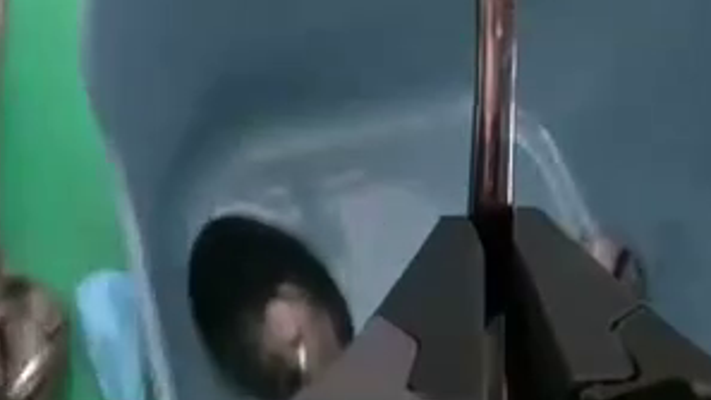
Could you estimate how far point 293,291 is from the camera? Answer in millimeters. Roughly 253 millimeters.
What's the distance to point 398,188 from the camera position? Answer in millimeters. Roughly 282 millimeters.
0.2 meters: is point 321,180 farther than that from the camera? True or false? True.
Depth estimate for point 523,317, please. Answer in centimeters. Roughly 8.2 centimeters.
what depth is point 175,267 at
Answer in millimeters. Roughly 246 millimeters.
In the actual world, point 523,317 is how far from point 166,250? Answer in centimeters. Roughly 17.9 centimeters.
